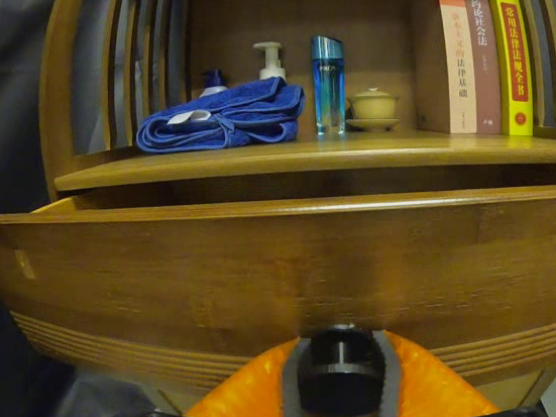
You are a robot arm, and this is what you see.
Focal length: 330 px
1. the camera and the small lidded cup at (373, 106) less than 200mm apart?
1. Yes 2. No
2
2. How much distance separates the camera from the folded blue towel at (223, 116)?
1. 753mm 2. 78mm 3. 354mm 4. 167mm
3
3. How far away from the viewer does the wooden cabinet at (336, 33) sit?
1. 139mm 2. 270mm 3. 1017mm 4. 524mm
4
